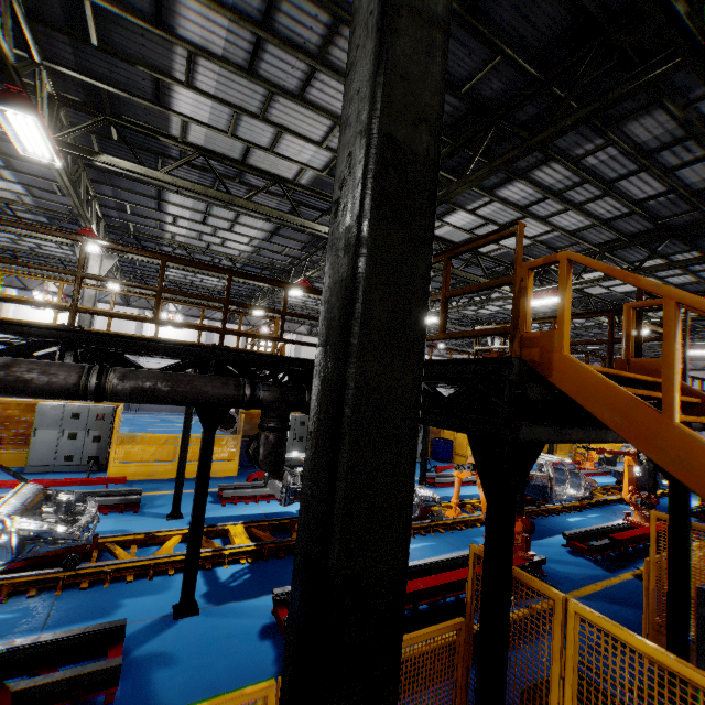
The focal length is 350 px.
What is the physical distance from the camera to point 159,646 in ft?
15.8

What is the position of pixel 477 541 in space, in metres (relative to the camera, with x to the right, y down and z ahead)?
(3.30, 4.99, 9.30)

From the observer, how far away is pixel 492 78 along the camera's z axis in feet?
19.7

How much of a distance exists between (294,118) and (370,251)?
7.37m

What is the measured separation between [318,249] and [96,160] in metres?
7.77

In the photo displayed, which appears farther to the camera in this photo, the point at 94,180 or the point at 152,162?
the point at 94,180

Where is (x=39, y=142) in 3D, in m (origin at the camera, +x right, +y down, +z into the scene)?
(-5.85, -3.92, 6.58)

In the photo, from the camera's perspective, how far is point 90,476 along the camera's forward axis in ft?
37.7

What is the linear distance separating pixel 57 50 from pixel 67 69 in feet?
1.14

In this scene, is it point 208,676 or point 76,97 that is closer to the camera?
point 208,676

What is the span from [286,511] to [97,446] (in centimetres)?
731

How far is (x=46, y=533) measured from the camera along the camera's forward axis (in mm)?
5898

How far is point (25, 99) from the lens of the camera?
5.73 m

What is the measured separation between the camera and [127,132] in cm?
834

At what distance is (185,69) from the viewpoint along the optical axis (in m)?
6.34

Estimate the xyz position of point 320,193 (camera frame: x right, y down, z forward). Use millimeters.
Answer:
(-929, -4551, 10078)

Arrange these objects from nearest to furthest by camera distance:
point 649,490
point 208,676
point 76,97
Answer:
point 208,676, point 76,97, point 649,490

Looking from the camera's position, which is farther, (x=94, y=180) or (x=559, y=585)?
(x=94, y=180)

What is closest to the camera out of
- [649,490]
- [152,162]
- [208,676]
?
[208,676]

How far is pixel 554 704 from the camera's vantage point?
111 inches

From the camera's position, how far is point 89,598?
18.5 feet

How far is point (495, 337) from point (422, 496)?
701 inches

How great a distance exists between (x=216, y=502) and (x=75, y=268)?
1935 centimetres
